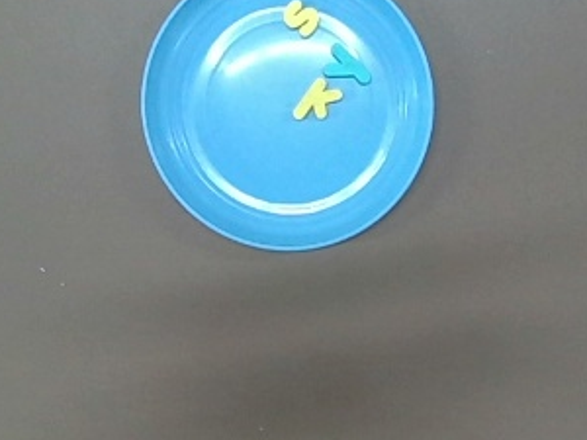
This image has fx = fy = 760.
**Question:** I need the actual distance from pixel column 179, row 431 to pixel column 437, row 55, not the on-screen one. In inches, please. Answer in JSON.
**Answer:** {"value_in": 13.2}

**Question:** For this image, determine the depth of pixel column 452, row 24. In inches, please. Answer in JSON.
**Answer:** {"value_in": 20.5}

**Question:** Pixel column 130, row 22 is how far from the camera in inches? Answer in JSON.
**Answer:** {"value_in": 20.9}

